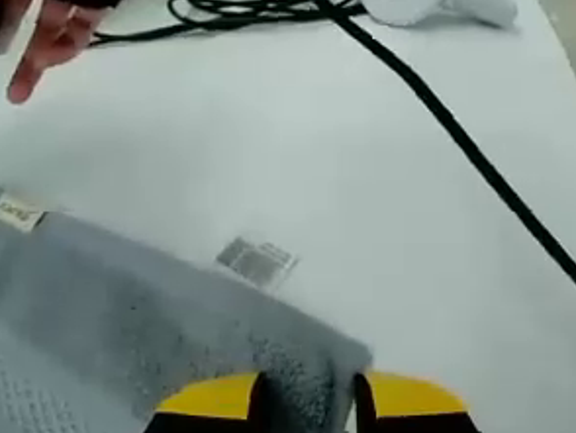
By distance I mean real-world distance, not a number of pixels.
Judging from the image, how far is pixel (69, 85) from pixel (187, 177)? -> The real-world distance between pixel (69, 85) and pixel (187, 177) is approximately 16.0 cm.
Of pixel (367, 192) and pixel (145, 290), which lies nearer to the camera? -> Of pixel (367, 192) and pixel (145, 290), the one in front from the camera's view is pixel (145, 290).
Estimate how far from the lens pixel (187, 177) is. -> Along the camera's viewing axis, pixel (187, 177) is 19.6 cm out.
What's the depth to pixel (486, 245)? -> The camera's distance to pixel (486, 245) comes out to 15.8 cm.
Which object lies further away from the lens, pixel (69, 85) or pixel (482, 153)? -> Ranking pixel (69, 85) and pixel (482, 153) by depth, the farther comes out as pixel (69, 85).
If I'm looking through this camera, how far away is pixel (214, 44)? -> The scene depth at pixel (214, 44) is 29.0 cm.
